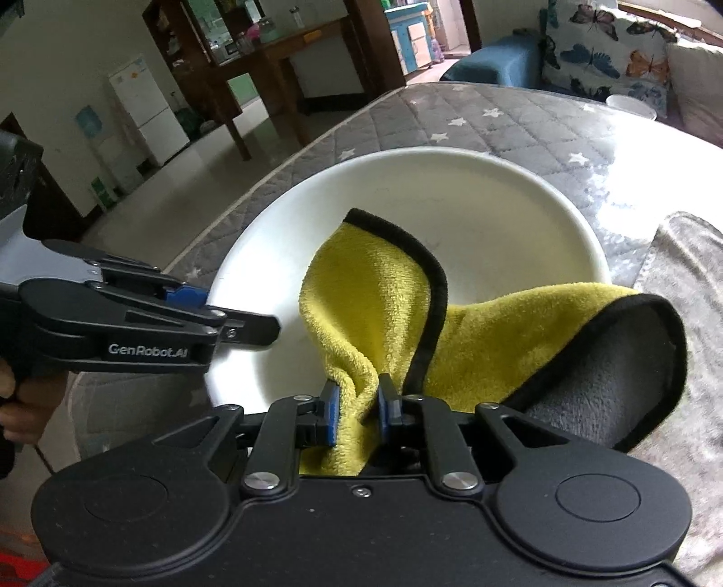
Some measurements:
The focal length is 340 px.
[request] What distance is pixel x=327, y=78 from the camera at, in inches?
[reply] 86.7
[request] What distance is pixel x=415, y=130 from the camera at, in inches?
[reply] 14.8
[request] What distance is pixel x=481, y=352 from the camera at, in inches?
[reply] 5.5
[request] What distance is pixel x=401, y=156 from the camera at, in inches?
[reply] 9.3
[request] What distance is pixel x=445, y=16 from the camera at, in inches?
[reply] 107.4
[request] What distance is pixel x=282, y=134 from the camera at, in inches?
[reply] 97.5
